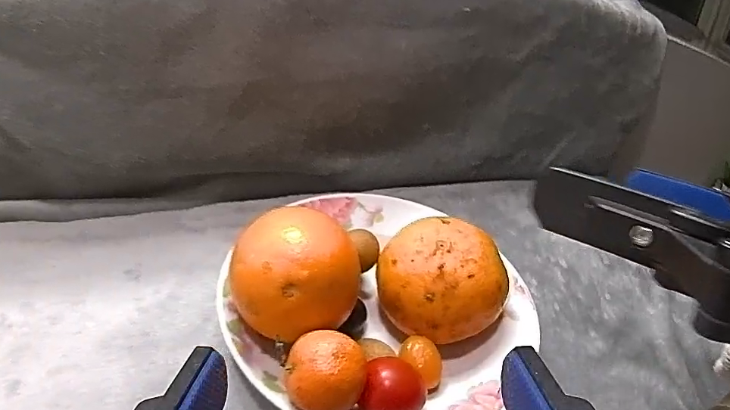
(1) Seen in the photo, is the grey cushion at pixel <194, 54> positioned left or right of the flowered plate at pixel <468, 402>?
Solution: left
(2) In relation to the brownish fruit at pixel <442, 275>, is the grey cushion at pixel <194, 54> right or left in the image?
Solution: left
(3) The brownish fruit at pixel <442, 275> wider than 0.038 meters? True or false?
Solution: true
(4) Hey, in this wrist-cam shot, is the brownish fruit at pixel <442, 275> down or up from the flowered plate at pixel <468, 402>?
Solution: up
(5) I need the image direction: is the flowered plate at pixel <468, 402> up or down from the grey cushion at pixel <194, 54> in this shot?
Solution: down
